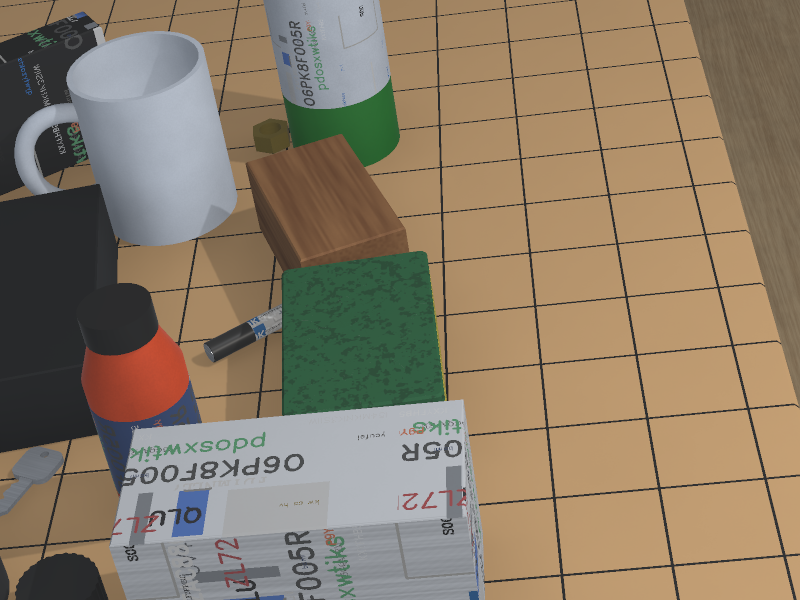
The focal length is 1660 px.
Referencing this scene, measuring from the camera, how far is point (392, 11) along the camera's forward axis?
104.2 cm

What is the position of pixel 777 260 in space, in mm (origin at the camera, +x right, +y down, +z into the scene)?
(442, -46, 1938)

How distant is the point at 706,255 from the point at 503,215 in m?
0.109

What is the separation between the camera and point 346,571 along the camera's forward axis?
1.956 feet

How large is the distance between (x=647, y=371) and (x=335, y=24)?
25.1 cm

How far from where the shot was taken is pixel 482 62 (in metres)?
0.976

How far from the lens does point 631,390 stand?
73.0 centimetres

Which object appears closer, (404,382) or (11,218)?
(404,382)

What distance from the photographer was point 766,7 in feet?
7.919

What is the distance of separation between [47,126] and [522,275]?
0.254 m

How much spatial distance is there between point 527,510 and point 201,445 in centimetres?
14.2

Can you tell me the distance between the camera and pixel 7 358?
2.425 ft

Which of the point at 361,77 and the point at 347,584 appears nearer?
the point at 347,584

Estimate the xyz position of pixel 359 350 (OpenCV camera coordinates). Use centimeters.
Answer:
(-1.7, 2.2, 71.3)

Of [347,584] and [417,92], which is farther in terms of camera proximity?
[417,92]

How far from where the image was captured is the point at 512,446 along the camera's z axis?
71.1 cm

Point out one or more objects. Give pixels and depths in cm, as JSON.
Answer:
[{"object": "key", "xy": [30, 474], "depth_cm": 73.4}, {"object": "battery", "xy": [244, 334], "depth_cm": 78.4}]

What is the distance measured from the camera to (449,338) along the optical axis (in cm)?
77.5
